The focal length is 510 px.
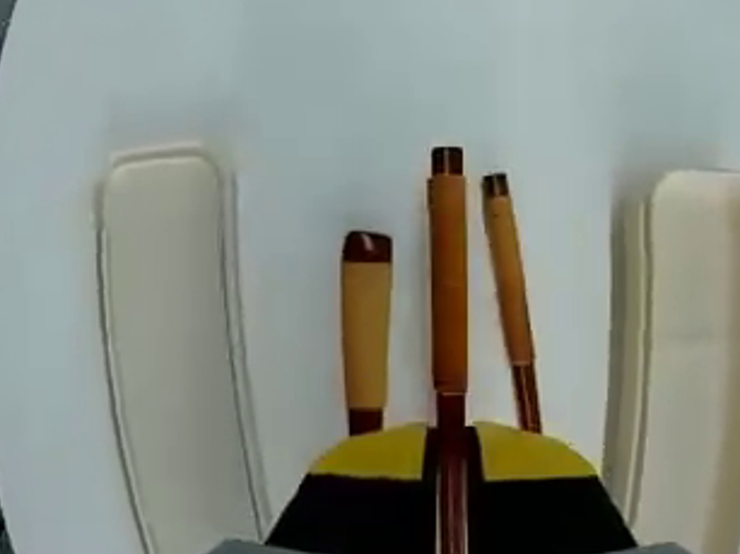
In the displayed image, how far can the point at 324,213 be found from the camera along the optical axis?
166 mm

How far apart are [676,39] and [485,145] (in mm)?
94

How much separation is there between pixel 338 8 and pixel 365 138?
0.052m

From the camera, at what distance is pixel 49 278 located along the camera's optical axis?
17.2 cm

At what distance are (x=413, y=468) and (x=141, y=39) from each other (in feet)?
0.584

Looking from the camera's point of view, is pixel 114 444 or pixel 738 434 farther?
pixel 114 444

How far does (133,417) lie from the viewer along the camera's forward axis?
0.551ft

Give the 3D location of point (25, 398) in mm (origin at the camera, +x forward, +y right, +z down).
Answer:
(172, -143, 56)

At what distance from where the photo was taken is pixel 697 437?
15.0cm

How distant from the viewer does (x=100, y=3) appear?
6.77 inches

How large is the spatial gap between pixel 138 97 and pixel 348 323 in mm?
114

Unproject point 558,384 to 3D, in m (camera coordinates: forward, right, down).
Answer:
(0.161, 0.062, 0.038)

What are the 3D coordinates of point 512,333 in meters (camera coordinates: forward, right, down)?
(0.160, 0.045, 0.019)

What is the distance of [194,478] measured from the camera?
0.166m

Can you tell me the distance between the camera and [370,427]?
0.162 m

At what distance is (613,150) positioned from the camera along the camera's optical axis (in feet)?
0.524

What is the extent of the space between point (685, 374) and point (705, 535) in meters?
0.071

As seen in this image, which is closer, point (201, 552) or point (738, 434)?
point (738, 434)

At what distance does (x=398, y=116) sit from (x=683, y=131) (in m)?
0.107

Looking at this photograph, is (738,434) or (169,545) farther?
(169,545)

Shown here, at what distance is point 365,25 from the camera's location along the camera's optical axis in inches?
6.50
